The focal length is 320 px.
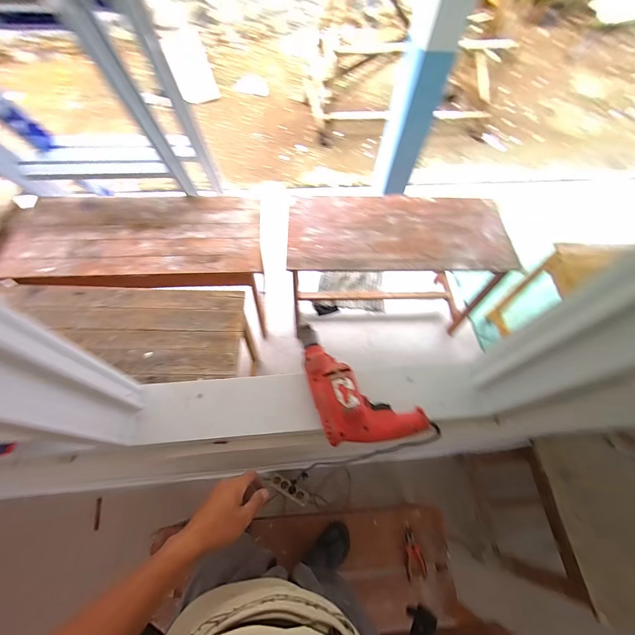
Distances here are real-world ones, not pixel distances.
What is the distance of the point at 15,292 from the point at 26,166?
53.8 cm

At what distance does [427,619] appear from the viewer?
2.001 feet

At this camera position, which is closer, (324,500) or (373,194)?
(324,500)

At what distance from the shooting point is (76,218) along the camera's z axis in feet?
4.453

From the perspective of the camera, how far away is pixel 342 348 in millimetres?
1983

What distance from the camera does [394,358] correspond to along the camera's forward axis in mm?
1879

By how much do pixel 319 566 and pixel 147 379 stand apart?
86.0 centimetres

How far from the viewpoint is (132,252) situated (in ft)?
4.327

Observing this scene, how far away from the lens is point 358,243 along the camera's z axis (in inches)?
55.86

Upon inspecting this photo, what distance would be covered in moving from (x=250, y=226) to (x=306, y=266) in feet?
1.115

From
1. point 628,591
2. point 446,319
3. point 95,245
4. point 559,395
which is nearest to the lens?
point 559,395

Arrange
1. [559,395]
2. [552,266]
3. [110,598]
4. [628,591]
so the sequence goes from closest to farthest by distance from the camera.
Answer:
[110,598] < [559,395] < [628,591] < [552,266]

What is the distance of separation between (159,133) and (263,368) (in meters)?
1.211

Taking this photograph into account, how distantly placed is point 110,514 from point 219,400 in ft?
4.575

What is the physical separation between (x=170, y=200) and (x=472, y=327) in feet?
5.987

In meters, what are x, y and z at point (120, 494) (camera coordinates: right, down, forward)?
(-0.913, 0.820, 1.464)

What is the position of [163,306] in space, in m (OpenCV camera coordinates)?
(-0.587, -0.042, 1.202)

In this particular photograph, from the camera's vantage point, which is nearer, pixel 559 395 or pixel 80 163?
pixel 559 395

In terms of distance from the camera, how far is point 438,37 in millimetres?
1204

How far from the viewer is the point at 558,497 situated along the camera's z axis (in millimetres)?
1024

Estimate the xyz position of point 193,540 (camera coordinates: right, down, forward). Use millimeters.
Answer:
(-152, 273, 387)

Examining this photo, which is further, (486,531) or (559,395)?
(486,531)

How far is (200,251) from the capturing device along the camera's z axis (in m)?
1.351
